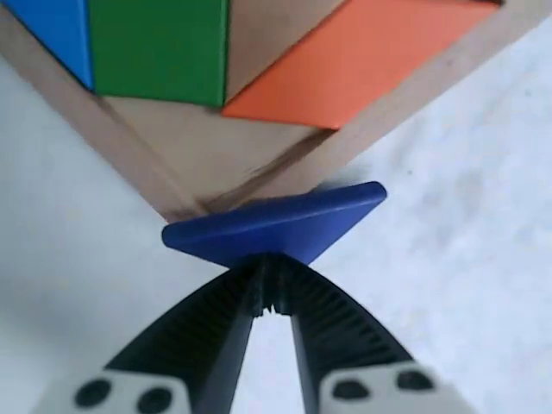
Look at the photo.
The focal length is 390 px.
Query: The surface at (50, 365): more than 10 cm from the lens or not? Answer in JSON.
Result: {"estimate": true}
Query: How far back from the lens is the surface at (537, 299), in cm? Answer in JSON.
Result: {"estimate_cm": 15.0}
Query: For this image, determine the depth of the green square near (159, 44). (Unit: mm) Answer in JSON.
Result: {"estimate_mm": 107}
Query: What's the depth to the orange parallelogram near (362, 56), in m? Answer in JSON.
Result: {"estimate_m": 0.110}
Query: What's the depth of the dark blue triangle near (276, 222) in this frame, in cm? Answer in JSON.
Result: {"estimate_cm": 11.7}
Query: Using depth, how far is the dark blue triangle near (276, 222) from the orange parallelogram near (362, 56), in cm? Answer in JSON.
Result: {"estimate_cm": 5.3}
